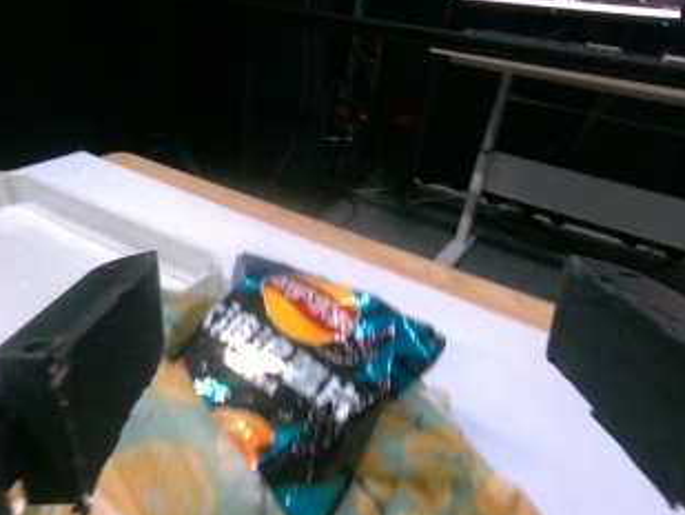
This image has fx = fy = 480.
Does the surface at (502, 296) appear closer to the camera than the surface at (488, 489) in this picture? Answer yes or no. No
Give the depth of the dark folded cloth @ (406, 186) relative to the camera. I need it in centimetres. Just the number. Not found
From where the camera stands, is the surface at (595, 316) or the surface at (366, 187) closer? surface at (595, 316)
